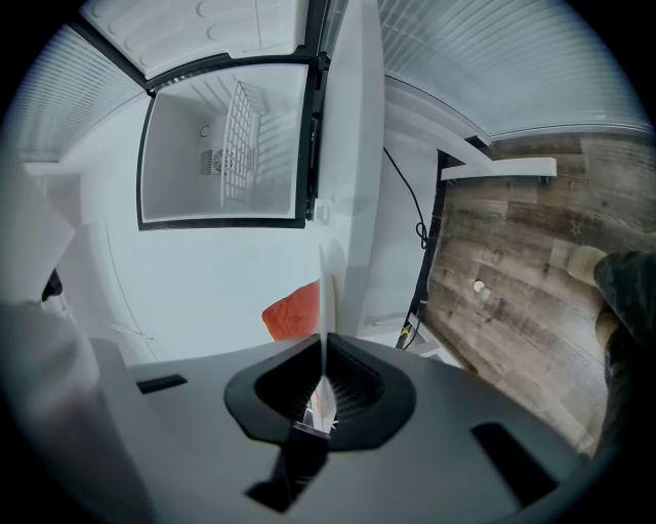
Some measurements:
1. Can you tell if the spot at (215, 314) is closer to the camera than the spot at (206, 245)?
no
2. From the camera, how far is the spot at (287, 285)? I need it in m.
0.749
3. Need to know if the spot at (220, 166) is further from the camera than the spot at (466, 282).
no
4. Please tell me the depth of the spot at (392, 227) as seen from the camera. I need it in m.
0.676
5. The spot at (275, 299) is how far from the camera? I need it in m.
0.764
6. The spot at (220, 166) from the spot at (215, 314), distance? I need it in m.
0.762
